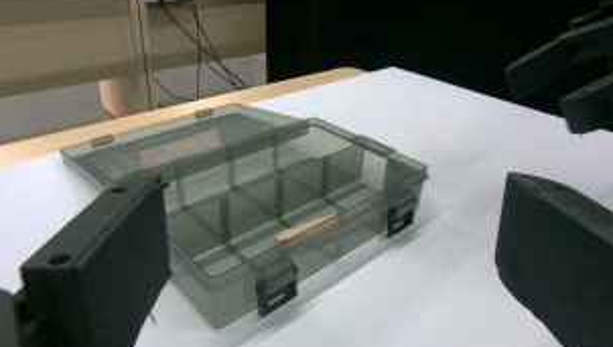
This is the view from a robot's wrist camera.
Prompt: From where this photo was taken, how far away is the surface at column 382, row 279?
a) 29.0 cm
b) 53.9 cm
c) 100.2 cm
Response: a)

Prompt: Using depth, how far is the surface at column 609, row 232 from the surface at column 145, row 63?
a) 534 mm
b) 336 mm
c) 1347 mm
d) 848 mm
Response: c)

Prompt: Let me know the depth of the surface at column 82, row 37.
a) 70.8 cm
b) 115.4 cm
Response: b)

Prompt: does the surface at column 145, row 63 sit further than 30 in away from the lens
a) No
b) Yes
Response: b)

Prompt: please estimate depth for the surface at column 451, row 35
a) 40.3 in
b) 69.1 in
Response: a)

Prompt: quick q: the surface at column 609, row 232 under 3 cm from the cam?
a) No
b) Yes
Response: a)

